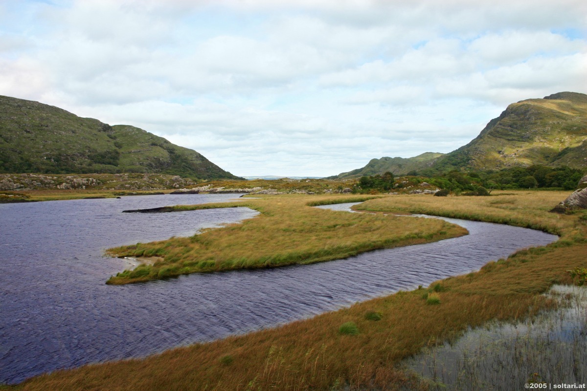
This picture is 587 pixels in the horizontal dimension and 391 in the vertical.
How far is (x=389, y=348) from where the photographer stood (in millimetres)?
12391

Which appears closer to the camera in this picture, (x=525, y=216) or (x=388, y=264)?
(x=388, y=264)

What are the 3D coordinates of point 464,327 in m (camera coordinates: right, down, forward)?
(7.94, 6.13, 14.04)

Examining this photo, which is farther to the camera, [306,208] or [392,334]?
[306,208]

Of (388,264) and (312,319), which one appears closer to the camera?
(312,319)

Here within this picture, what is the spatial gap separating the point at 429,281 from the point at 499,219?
1506 inches

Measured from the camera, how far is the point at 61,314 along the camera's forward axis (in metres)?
19.1

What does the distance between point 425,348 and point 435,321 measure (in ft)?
7.95

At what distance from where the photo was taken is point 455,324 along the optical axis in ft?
46.7

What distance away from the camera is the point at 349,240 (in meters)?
37.0

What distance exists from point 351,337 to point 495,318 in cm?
732

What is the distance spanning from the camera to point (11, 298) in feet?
72.4

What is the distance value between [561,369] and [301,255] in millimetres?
22847

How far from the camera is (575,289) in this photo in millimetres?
17906

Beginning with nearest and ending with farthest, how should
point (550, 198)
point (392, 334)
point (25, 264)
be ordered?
point (392, 334) → point (25, 264) → point (550, 198)

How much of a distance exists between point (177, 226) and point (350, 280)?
1652 inches

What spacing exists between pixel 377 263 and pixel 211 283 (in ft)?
51.4

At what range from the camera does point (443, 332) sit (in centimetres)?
1362

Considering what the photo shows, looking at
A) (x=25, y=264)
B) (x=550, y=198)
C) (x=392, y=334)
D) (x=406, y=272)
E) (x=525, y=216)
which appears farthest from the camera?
(x=550, y=198)

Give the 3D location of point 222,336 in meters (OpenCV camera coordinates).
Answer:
(-3.70, 7.31, 15.77)

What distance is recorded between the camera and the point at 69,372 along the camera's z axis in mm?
12602

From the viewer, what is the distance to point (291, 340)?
44.8ft

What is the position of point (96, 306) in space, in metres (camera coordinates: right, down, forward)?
(-13.19, 7.42, 20.31)
